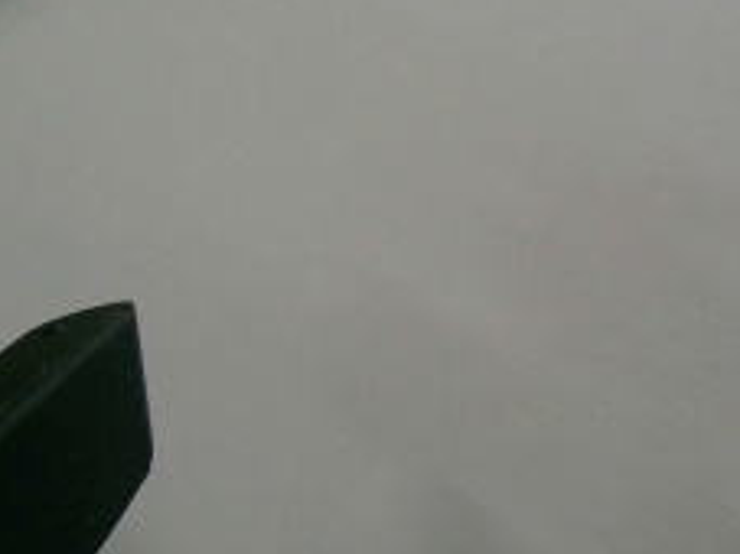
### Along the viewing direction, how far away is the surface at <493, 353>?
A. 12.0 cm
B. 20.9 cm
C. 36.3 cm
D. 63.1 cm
B

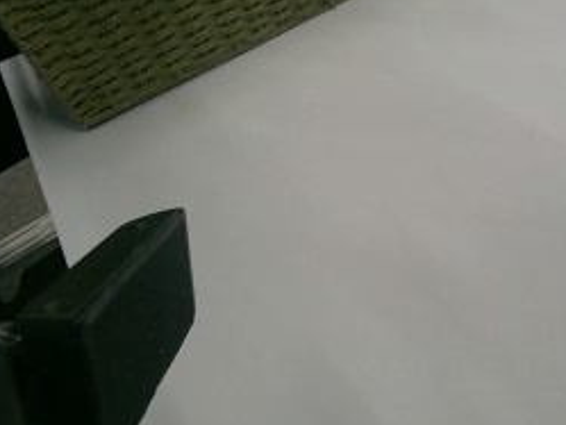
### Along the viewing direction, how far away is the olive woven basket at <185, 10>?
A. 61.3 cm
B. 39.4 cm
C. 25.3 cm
B

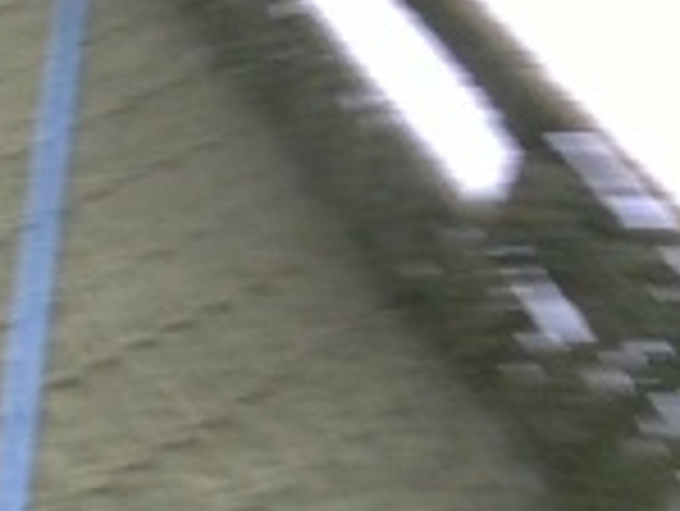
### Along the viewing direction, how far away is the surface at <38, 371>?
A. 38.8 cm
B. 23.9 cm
B

